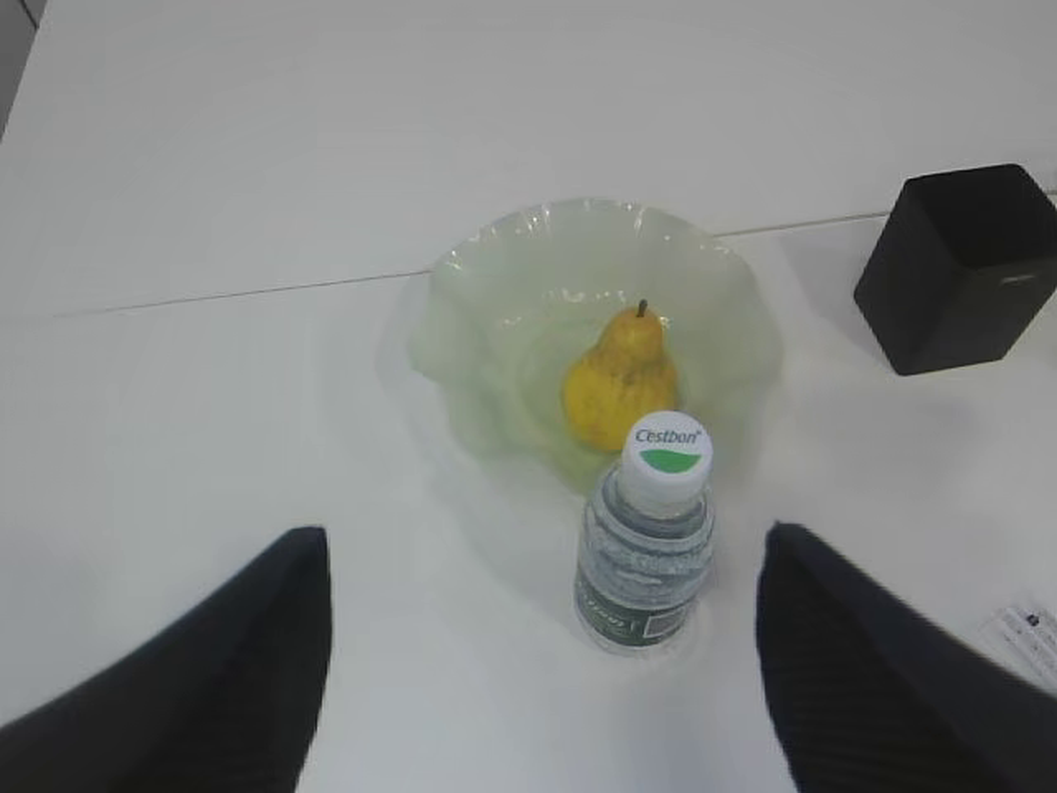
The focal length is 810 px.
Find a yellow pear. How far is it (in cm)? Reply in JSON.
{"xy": [621, 380], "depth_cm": 44.6}
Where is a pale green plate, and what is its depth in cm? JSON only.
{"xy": [530, 289], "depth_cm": 54.9}
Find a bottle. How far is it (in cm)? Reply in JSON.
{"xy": [644, 562], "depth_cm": 32.8}
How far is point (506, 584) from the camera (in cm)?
44.8
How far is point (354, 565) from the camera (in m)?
0.457
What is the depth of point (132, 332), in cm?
55.6
